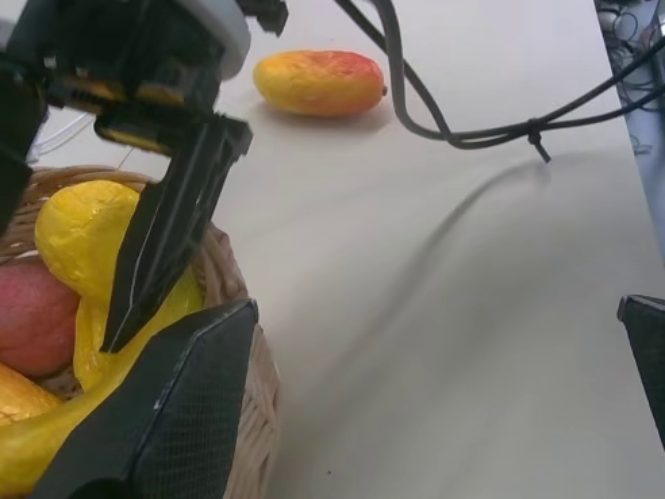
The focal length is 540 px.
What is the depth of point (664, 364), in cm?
8.7
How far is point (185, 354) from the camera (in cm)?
7.1
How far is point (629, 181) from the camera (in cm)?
37.6
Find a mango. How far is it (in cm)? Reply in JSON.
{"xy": [314, 84], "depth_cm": 41.2}
